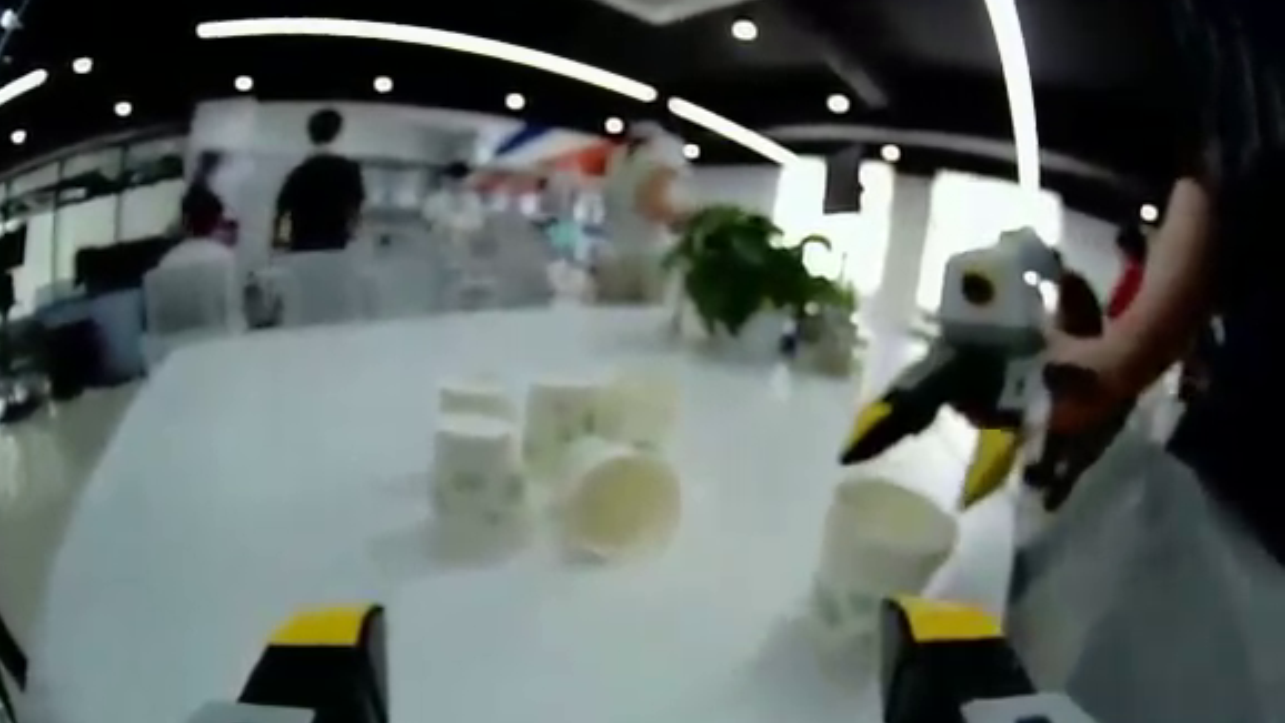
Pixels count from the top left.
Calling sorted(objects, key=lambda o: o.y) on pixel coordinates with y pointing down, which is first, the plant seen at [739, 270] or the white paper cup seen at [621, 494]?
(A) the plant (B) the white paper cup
(A)
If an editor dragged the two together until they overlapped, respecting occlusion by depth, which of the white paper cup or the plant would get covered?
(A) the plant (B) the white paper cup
(A)
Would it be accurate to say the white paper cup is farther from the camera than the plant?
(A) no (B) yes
(A)
